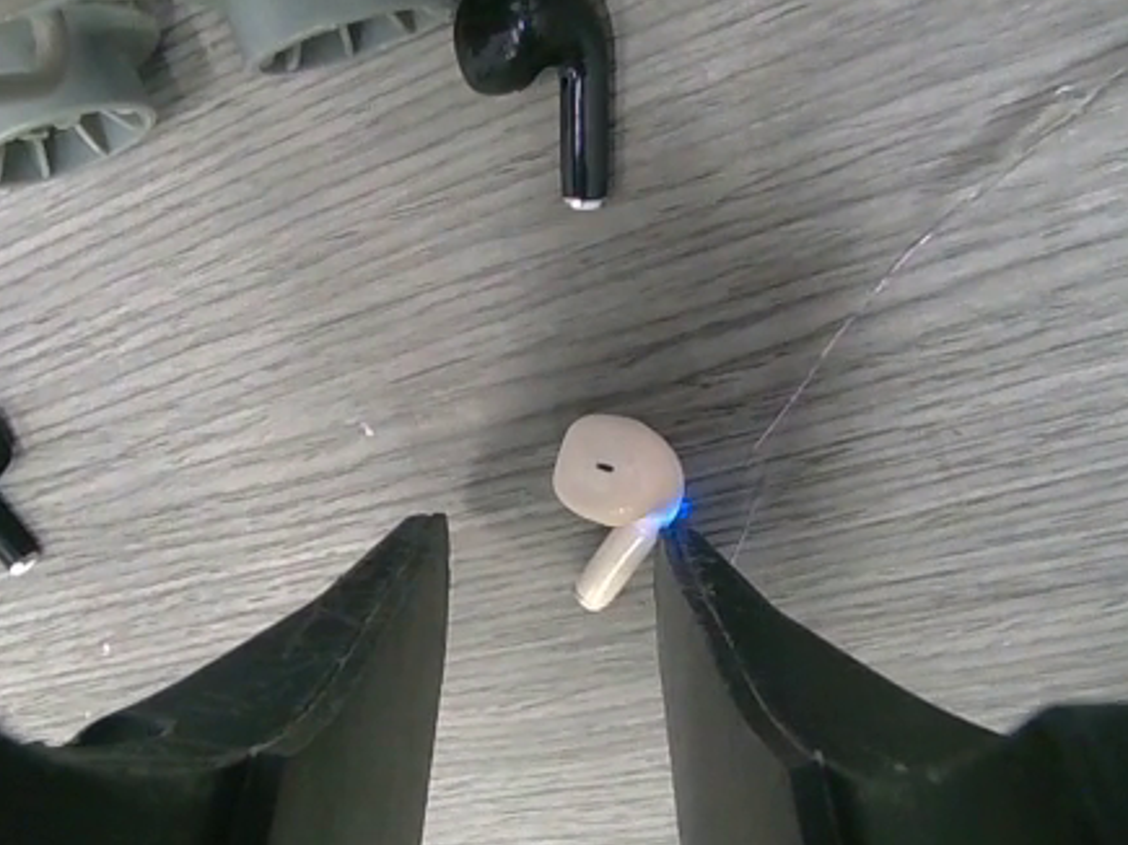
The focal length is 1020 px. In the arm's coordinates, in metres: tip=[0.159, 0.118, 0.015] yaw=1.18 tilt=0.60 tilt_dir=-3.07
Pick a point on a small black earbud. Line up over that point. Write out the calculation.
Small black earbud: pixel (525, 19)
Going straight down, the gripper lands at: (563, 535)
Error right in the image ≈ -0.002 m
Error up in the image ≈ 0.073 m
Image right, in the arm's axes = (cos(yaw), sin(yaw)) = (cos(1.18), sin(1.18)) = (0.381, 0.925)
Image up, in the arm's axes = (-sin(yaw), cos(yaw)) = (-0.925, 0.381)
Move = error right × image right + error up × image up = -0.002 × (0.381, 0.925) + 0.073 × (-0.925, 0.381) = (-0.068, 0.026) m
New position = tip + move = (0.159, 0.118) + (-0.068, 0.026) = (0.091, 0.144) m
Distance to move = √((-0.068)² + 0.026²) = 0.073 m
Lined up to begin with (within 0.02 m)? 0.073 ≥ 0.02, so no
